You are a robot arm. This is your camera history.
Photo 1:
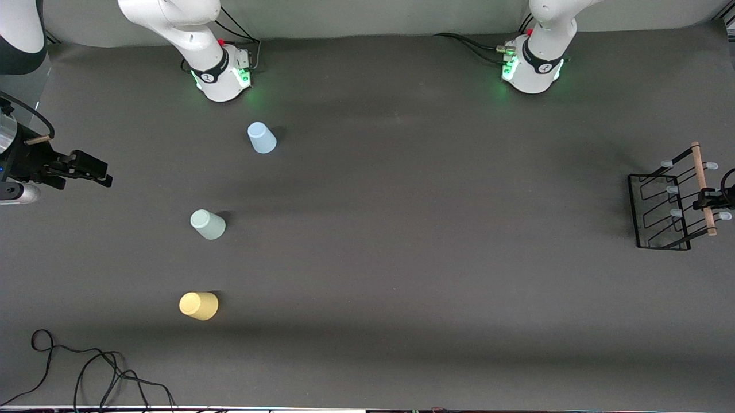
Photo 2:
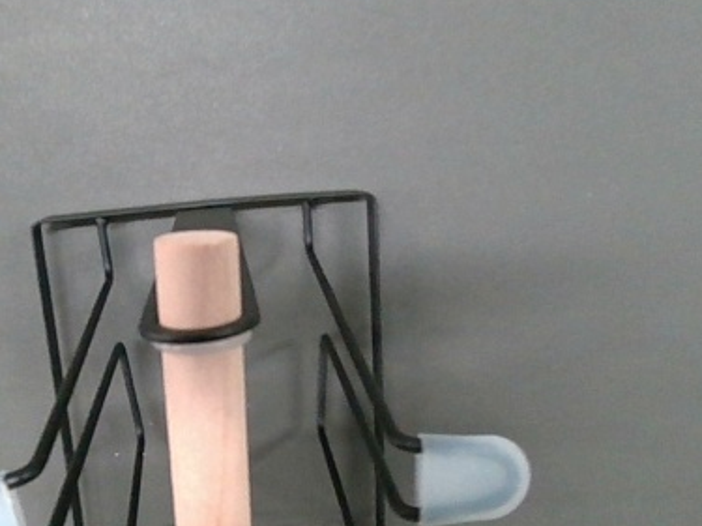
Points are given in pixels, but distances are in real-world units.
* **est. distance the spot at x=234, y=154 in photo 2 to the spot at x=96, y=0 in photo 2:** 7 cm.
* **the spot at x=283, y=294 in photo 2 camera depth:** 30 cm.
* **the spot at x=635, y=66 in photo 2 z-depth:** 31 cm.
